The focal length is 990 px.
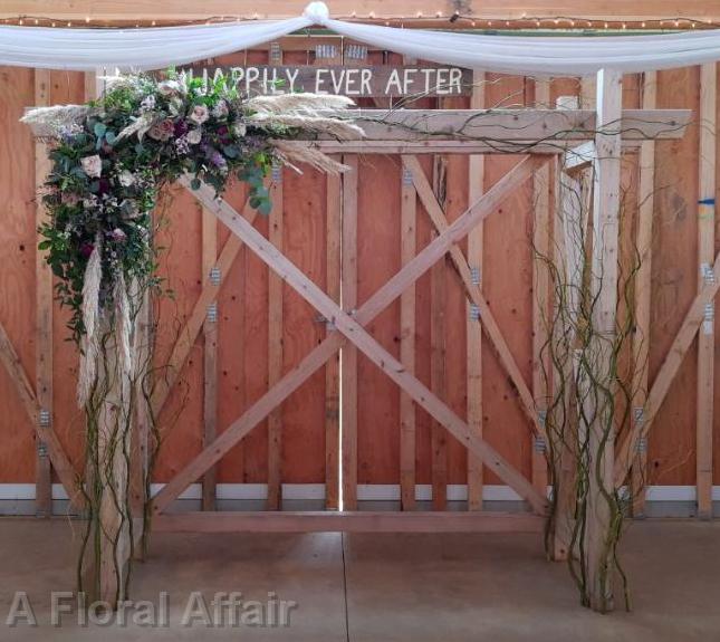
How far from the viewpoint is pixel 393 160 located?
6.07m

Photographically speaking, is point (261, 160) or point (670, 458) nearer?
point (261, 160)

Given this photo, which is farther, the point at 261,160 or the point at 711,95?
the point at 711,95

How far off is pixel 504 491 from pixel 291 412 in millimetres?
1412

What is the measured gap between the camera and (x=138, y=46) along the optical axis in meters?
4.70

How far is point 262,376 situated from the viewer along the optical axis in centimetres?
613

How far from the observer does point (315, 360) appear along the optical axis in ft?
17.7

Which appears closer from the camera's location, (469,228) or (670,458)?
(469,228)

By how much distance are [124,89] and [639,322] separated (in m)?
3.47

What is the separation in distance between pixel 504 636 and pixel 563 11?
3651 millimetres

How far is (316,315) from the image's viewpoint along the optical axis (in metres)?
6.13

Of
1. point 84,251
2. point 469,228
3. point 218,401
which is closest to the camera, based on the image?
point 84,251

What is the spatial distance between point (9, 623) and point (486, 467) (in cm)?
300

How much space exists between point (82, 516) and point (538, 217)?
10.4ft

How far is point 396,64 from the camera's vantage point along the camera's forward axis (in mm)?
5969

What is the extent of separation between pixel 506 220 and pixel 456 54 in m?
1.58

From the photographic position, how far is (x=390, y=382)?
6.13m

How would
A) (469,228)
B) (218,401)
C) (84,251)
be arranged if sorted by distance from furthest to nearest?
(218,401) → (469,228) → (84,251)

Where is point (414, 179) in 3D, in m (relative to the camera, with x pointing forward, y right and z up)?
(6.04, 0.33, 0.87)

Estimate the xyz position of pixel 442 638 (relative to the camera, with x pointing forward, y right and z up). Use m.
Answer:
(4.20, 0.35, -1.35)

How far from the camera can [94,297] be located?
4027 millimetres

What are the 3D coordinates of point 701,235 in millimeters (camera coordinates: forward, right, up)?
(6074, 2101, 529)

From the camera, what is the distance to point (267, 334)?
613 centimetres
